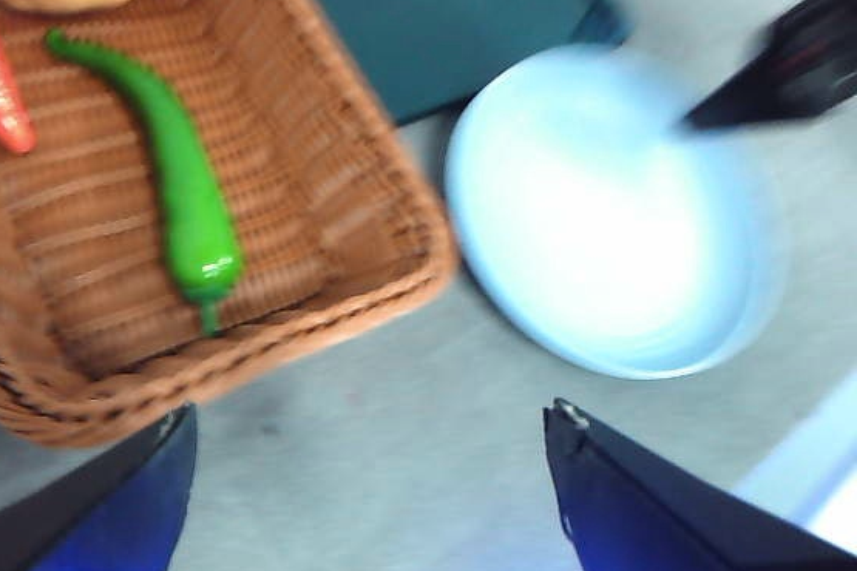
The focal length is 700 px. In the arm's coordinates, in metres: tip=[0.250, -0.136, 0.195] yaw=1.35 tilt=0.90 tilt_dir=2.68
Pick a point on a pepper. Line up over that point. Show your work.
Pepper: at (178, 175)
Going straight down, the gripper lands at: (249, 561)
Offset right in the picture ≈ -0.049 m
Offset up in the picture ≈ 0.152 m
Picture right, in the arm's axes = (cos(yaw), sin(yaw)) = (cos(1.35), sin(1.35)) = (0.219, 0.976)
Picture up, in the arm's axes = (-sin(yaw), cos(yaw)) = (-0.976, 0.219)
Move = offset right × picture right + offset up × picture up = -0.049 × (0.219, 0.976) + 0.152 × (-0.976, 0.219) = (-0.159, -0.015) m
Target = tip + move = (0.250, -0.136) + (-0.159, -0.015) = (0.091, -0.151) m
Length of the move = √((-0.159)² + (-0.015)²) = 0.160 m
Lined up before the move (within 0.02 m)? 0.160 ≥ 0.02, so no
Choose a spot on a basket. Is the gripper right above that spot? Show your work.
Basket: at (379, 190)
Going straight down, the gripper lands at: (249, 561)
Offset right in the picture ≈ 0.040 m
Offset up in the picture ≈ 0.156 m
Picture right, in the arm's axes = (cos(yaw), sin(yaw)) = (cos(1.35), sin(1.35)) = (0.219, 0.976)
Picture up, in the arm's axes = (-sin(yaw), cos(yaw)) = (-0.976, 0.219)
Move = offset right × picture right + offset up × picture up = 0.040 × (0.219, 0.976) + 0.156 × (-0.976, 0.219) = (-0.143, 0.073) m
Target = tip + move = (0.250, -0.136) + (-0.143, 0.073) = (0.107, -0.063) m
Length of the move = √((-0.143)² + 0.073²) = 0.161 m
Lined up (within 0.02 m)? 0.161 ≥ 0.02, so no
